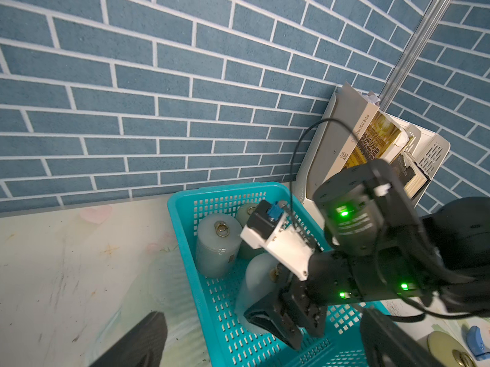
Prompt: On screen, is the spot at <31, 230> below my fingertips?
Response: no

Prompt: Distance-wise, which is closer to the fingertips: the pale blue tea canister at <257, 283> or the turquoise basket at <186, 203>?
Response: pale blue tea canister

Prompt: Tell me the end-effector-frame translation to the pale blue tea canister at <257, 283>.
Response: left by 0.8 cm; down by 13.3 cm; forward by 13.4 cm

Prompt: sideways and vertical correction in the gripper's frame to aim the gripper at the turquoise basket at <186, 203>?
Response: left by 14.1 cm; down by 9.3 cm

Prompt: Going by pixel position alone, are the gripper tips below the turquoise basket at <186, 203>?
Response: yes

